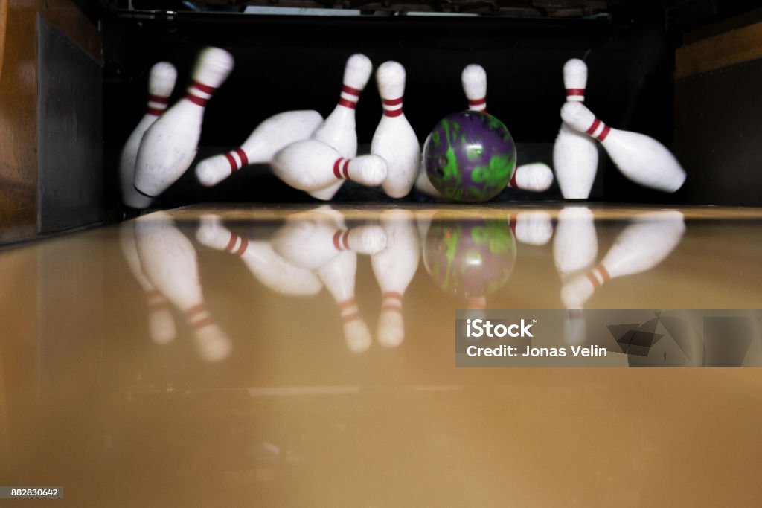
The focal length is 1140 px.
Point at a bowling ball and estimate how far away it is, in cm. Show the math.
Pixel: (469, 156)
Opposite edges: (423, 159), (515, 154)
Size in pixels = √((515 - 423)² + (159 - 154)²) = 92 px
Real size ≈ 20.4 cm
Depth = focal length × real size / size in pixels = 1140 × 20.4 / 92 = 252.8 cm
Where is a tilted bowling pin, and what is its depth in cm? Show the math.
Pixel: (179, 126)
Opposite edges: (143, 193), (223, 50)
Size in pixels = √((223 - 143)² + (193 - 50)²) = 164 px
Real size ≈ 39.1 cm
Depth = focal length × real size / size in pixels = 1140 × 39.1 / 164 = 271.8 cm
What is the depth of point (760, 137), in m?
2.543
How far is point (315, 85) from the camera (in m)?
2.935
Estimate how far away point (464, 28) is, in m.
2.925
